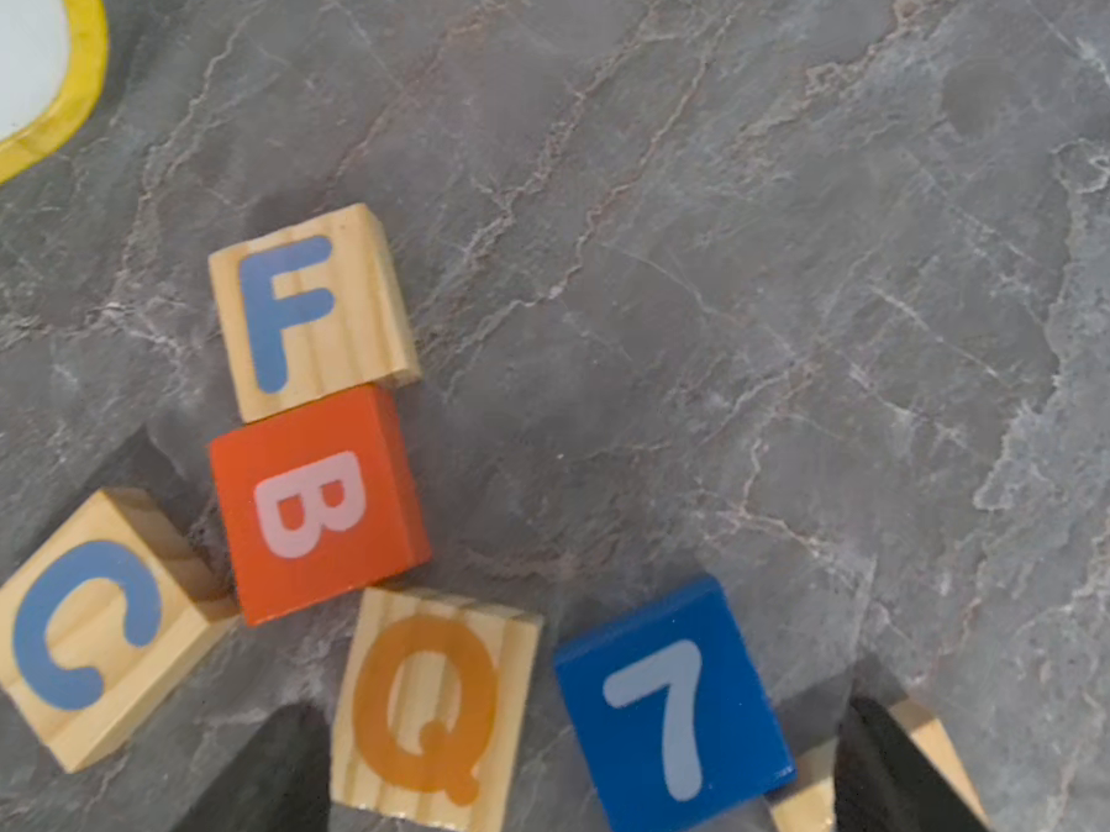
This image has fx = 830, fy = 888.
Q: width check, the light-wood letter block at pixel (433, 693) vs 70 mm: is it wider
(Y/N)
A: N
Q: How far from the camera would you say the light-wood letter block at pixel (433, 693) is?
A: ~13.1 cm
